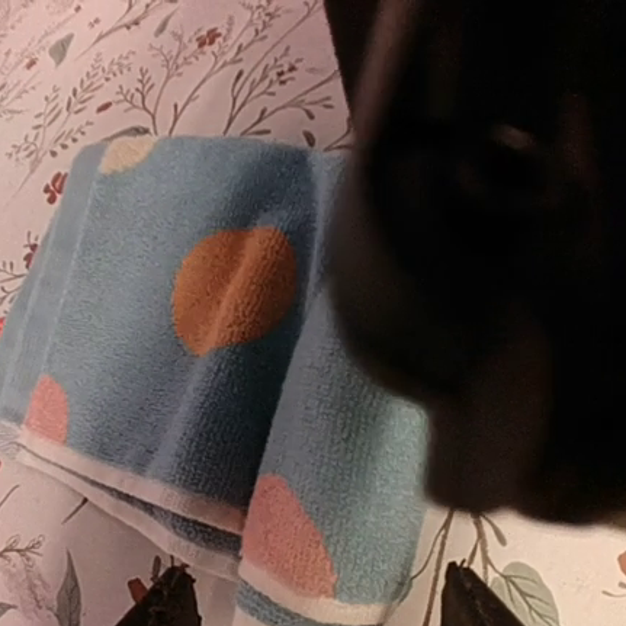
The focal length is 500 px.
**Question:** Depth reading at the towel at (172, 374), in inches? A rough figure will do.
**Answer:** Roughly 6 inches from the viewpoint.

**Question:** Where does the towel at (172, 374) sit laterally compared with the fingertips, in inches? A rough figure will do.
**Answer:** Something like 2 inches to the left.

